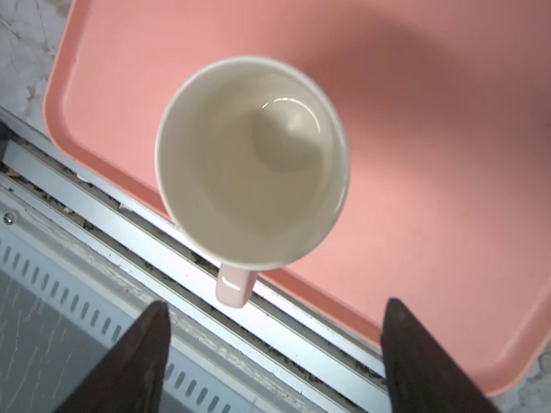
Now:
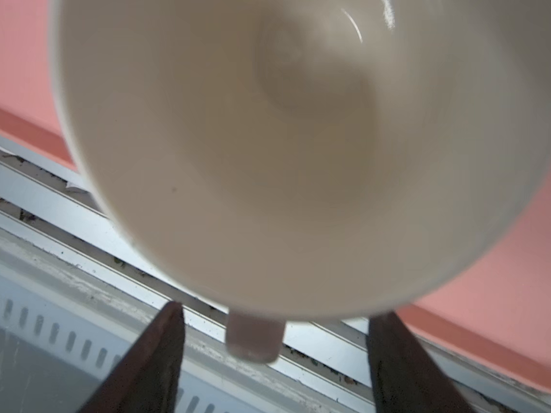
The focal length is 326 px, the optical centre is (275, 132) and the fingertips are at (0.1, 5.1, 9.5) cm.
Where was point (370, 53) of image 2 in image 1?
[326, 134]
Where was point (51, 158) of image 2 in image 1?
[113, 185]
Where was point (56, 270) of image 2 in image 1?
[104, 268]
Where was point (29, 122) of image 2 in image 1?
[102, 160]
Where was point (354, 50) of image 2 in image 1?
[317, 131]
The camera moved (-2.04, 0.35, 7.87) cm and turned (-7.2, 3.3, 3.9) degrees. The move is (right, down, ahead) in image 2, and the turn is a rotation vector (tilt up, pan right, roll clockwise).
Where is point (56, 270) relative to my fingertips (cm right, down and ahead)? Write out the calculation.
Same point in image 1: (104, 268)
Lens distortion: small
With the camera's turn undone = (104, 268) rotated by (7.2, -3.3, -3.9) degrees = (96, 237)
Parallax in x = 96 − 56 = 40 px
Pixels from centre = 96 − 275 = -179 px
Depth = (focal length × move right − pixels from centre × move ahead) ÷ parallax = (326 × (-2.04) − (-179) × 7.87) ÷ 40 = (-665.04 − (-1408.73)) ÷ 40 = 743.69 ÷ 40 = 18.6 cm
Right of the camera ≈ -12.5 cm
Down from the camera ≈ 7.4 cm
From the fingertips = (right, down, depth) − fingertips = (-12.5, 7.4, 18.6) − (0.1, 5.1, 9.5) = (-12.6, 2.3, 9.1) cm
Between the fingers? no
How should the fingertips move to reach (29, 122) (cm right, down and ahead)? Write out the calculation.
Same point in image 1: (102, 160)
Lens distortion: small
With the camera's turn undone = (102, 160) rotated by (7.2, -3.3, -3.9) degrees = (79, 132)
Parallax in x = 79 − 29 = 50 px
Pixels from centre = 79 − 275 = -196 px
Depth = (focal length × move right − pixels from centre × move ahead) ÷ parallax = (326 × (-2.04) − (-196) × 7.87) ÷ 50 = (-665.04 − (-1542.52)) ÷ 50 = 877.48 ÷ 50 = 17.5 cm
Right of the camera = (x − centre x) × depth ÷ focal length = (29 − 275) × 17.5 ÷ 326 = -13.2 cm
Down from the camera = (y − centre y) × depth ÷ focal length = (122 − 132) × 17.5 ÷ 326 = -0.5 cm
From the fingertips = (right, down, depth) − fingertips = (-13.2, -0.5, 17.5) − (0.1, 5.1, 9.5) = (-13.3, -5.6, 8.0) cm
Between the fingers? no
